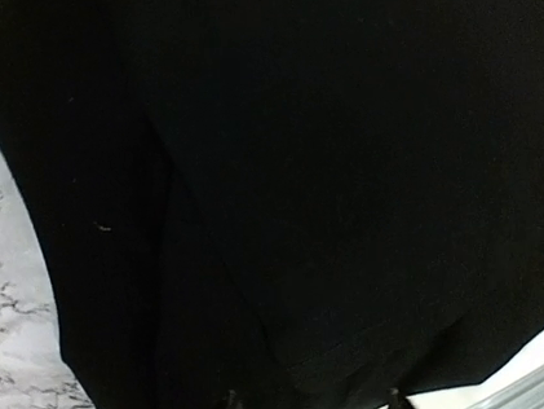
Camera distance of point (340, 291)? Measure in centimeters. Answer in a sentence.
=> The z-distance from the camera to point (340, 291) is 15.9 cm.
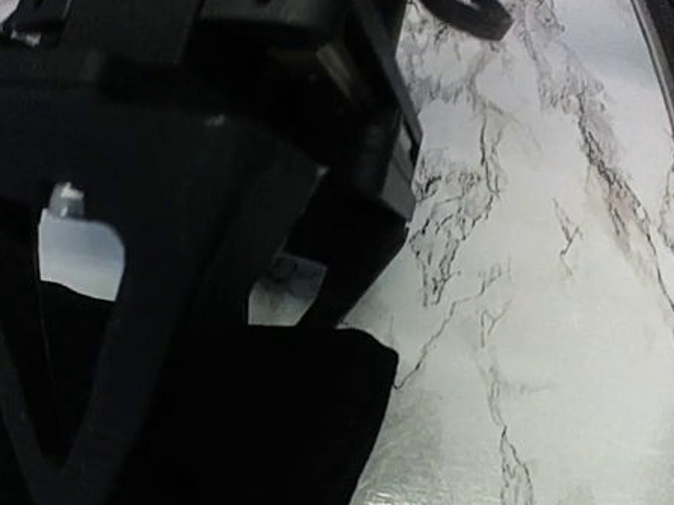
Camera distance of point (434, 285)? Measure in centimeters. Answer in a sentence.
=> The z-distance from the camera to point (434, 285) is 18.3 cm.
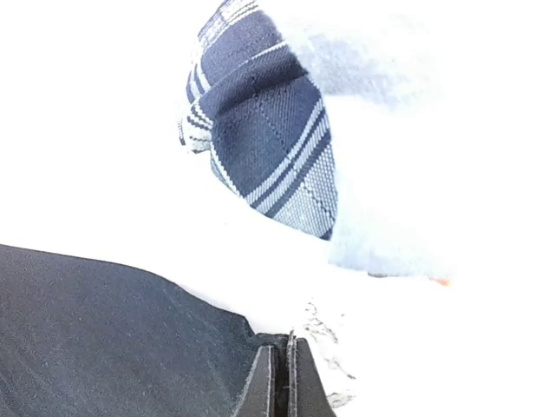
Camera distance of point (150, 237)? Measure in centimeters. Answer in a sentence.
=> The z-distance from the camera to point (150, 237) is 19.4 cm.
